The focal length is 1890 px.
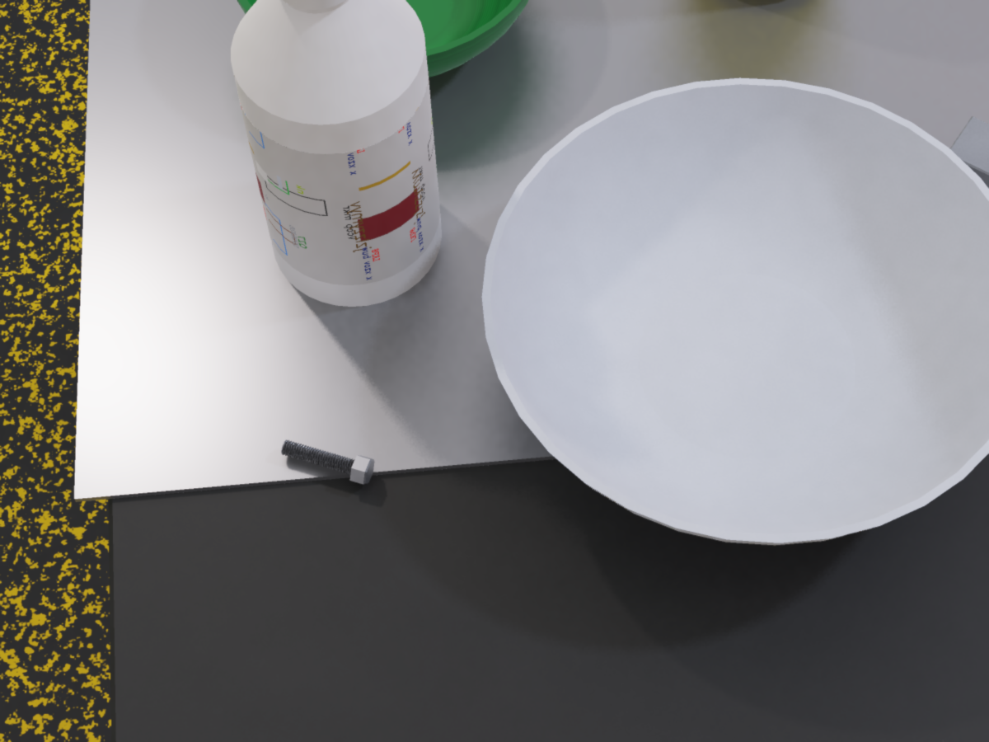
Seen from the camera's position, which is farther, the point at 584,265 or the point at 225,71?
the point at 225,71

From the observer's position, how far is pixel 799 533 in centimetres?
61.5

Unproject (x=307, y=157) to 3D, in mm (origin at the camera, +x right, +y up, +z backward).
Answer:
(-64, 73, -648)

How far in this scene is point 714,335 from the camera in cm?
71.1

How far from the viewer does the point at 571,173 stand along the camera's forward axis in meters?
0.71

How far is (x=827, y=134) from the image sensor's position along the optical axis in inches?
28.22

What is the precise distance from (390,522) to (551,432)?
72mm

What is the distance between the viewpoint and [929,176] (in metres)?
0.70

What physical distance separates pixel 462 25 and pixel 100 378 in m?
0.22

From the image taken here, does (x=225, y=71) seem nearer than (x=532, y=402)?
No

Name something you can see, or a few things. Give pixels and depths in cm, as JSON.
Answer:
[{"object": "bolt", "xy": [331, 461], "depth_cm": 68.4}]

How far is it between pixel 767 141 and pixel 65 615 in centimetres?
111.7

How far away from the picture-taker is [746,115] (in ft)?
2.36

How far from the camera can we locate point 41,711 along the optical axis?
1636 mm

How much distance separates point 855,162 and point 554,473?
0.17 meters

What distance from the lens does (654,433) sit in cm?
68.9

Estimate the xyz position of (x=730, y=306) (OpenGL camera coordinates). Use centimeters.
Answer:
(9.0, 2.5, -71.8)

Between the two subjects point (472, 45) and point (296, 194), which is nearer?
point (296, 194)
